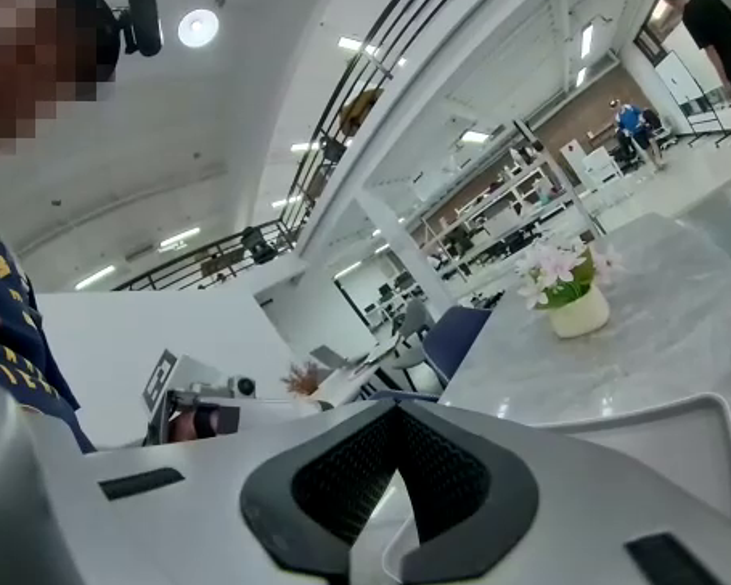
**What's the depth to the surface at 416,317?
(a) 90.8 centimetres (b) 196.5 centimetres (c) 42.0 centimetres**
b

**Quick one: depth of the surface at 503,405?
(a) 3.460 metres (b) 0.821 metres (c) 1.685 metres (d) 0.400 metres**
d

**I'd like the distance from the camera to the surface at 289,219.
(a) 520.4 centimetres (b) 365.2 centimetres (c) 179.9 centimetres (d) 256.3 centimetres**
a

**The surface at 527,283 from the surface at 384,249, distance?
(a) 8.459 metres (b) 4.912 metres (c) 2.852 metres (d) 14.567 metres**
b

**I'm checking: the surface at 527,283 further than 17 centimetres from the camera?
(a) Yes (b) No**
a

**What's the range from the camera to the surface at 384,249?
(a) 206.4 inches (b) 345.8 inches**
a

